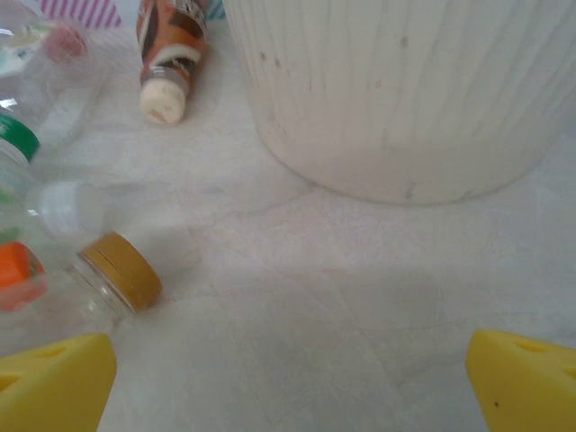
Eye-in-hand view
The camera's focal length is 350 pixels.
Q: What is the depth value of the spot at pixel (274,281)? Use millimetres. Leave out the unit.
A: 188
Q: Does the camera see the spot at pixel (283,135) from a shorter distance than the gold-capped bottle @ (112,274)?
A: no
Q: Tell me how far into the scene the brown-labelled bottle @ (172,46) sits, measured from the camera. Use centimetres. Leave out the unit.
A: 27.7
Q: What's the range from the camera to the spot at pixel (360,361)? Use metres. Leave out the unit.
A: 0.160
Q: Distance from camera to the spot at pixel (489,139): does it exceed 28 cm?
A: no
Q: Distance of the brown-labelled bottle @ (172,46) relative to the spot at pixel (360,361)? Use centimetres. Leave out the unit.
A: 26.2
